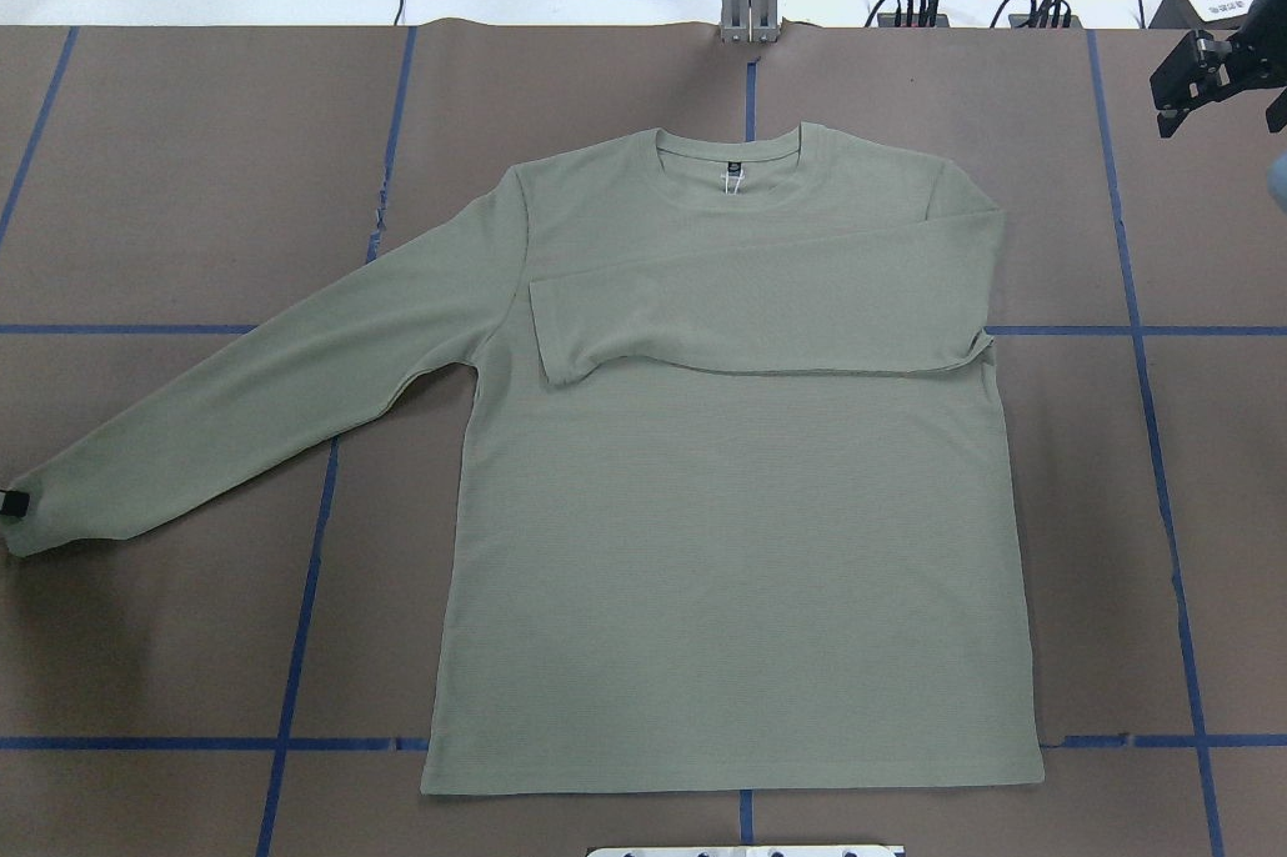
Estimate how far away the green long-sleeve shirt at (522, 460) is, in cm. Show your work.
Edge pixels: (34, 471), (1009, 449)
True size ≈ 93.0 cm
Size in the image = √((1009 − 34)² + (471 − 449)²) = 975 px
Focal length ≈ 870 px
Depth = focal length × true size / size in the image = 870 × 93.0 / 975 = 83.0 cm
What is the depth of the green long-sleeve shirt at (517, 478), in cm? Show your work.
Edge pixels: (510, 165), (524, 792)
True size ≈ 63.3 cm
Size in the image = √((524 − 510)² + (792 − 165)²) = 627 px
Depth = focal length × true size / size in the image = 870 × 63.3 / 627 = 87.8 cm
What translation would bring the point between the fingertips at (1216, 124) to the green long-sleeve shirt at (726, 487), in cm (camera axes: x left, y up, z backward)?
41.0, -30.7, -11.2
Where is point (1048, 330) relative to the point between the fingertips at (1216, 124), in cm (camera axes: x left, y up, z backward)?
8.2, -14.9, -17.6
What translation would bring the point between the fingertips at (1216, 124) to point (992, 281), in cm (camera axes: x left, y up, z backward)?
13.6, -9.6, -19.4
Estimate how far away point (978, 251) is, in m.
0.922
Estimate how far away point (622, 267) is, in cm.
91.5
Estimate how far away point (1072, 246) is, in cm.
93.6
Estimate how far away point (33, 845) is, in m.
0.713
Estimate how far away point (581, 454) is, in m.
0.849
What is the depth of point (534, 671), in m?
0.774
